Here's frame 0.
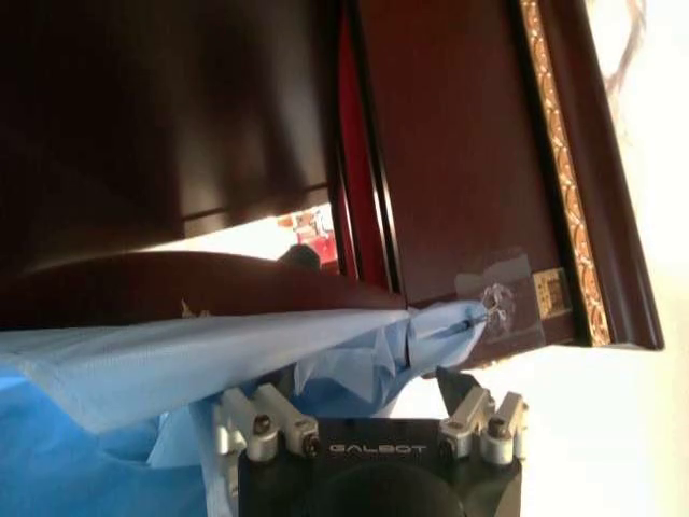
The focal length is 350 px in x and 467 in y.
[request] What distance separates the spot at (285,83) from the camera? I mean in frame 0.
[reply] The spot at (285,83) sits about 27.6 in away.
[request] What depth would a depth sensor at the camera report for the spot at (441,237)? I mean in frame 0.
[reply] Looks like 10.7 in.
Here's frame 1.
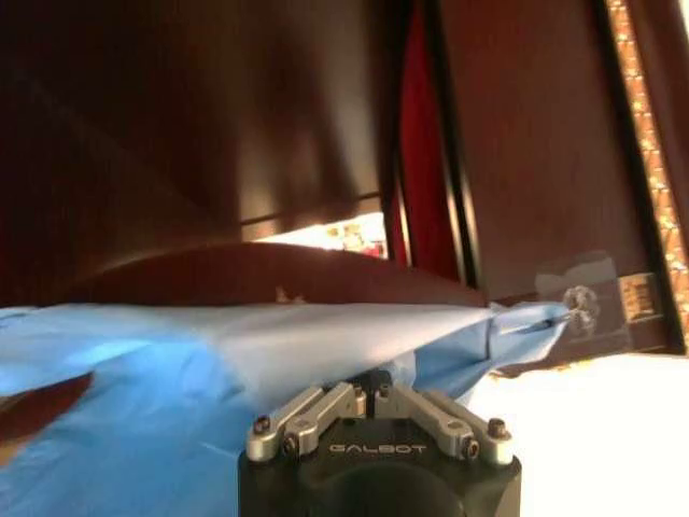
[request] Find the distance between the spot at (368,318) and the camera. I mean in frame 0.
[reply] 8.5 in from the camera.
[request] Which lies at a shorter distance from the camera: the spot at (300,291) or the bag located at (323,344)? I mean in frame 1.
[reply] The closer one is the bag located at (323,344).
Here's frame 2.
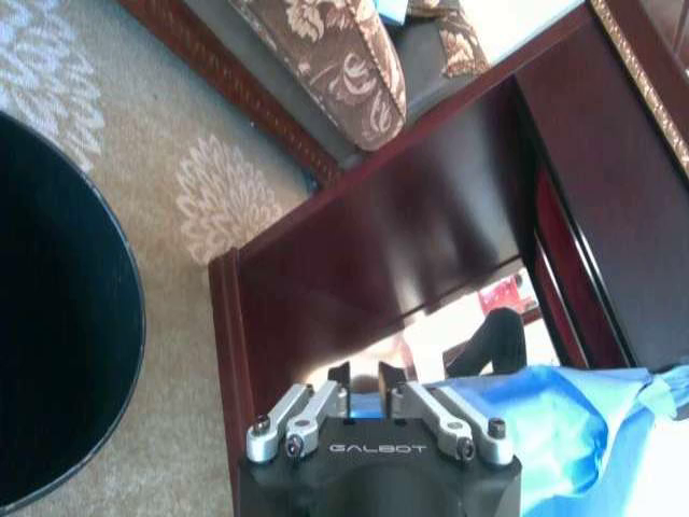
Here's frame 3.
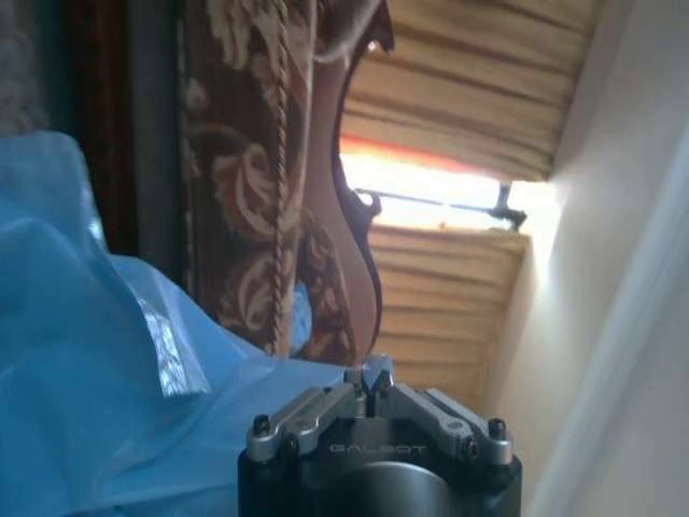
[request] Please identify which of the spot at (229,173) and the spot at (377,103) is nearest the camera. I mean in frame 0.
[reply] It's the spot at (377,103).
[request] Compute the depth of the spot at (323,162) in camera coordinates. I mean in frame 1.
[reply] The depth is 38.9 in.
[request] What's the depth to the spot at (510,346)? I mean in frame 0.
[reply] Its depth is about 10.3 in.
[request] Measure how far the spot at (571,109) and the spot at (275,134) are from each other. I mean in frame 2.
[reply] Roughly 29.8 in.
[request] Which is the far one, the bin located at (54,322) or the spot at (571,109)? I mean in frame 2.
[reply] The spot at (571,109) is more distant.
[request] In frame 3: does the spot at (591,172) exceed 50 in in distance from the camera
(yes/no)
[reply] Yes
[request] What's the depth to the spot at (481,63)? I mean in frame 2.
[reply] Depth: 48.7 in.
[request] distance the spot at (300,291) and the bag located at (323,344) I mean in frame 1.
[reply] 2.5 in
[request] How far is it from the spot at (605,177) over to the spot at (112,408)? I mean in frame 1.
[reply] They're about 15.7 in apart.
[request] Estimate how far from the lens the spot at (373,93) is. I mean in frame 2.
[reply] I'd say 38.2 in.
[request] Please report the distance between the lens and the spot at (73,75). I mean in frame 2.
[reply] Approximately 24.5 in.
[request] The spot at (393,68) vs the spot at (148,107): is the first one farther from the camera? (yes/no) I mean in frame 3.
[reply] Yes
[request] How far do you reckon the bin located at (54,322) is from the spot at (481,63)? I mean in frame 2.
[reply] It's about 51.3 in.
